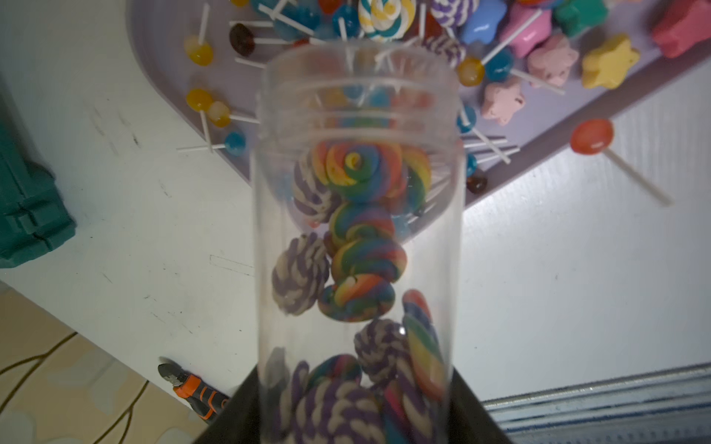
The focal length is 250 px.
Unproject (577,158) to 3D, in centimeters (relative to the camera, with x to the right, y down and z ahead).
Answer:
(14.8, -3.9, 16.6)

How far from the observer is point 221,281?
0.866ft

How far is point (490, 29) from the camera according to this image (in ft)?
0.424

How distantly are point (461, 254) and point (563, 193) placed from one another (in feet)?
0.268

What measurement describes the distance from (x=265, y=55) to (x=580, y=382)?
1.387 ft

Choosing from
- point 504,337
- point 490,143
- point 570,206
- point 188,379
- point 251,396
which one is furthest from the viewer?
point 188,379

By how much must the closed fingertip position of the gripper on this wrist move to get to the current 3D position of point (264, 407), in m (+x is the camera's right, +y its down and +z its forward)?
(-0.025, -0.002, -0.027)

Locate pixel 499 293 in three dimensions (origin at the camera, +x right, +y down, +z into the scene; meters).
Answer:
(0.133, 0.062, 0.229)

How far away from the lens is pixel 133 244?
0.253m

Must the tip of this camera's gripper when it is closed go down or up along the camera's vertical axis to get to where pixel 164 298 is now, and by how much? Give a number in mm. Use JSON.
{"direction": "down", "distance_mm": 34}

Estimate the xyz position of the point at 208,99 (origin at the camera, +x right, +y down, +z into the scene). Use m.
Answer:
(-0.098, -0.076, 0.167)

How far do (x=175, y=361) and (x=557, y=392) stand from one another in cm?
49.8

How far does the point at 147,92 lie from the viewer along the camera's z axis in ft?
0.582

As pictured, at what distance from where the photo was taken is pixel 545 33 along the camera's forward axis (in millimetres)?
127

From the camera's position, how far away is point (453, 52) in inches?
5.38

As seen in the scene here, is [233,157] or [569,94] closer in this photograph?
[569,94]

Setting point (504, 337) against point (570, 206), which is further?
point (504, 337)

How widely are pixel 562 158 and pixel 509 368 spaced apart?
0.228 metres

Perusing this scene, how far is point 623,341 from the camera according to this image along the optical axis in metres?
0.238

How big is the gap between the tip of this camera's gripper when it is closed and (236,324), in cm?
25.6

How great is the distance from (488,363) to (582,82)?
10.40 inches

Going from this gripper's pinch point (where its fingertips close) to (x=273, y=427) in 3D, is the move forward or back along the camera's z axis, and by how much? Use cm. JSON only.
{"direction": "back", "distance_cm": 3.7}

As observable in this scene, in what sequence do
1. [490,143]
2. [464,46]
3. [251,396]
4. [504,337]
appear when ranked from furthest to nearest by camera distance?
[504,337] → [490,143] → [464,46] → [251,396]

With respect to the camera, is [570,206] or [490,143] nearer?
[490,143]

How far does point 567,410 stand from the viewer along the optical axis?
0.977 feet

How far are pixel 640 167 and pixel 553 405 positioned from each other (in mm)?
277

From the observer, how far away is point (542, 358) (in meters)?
0.263
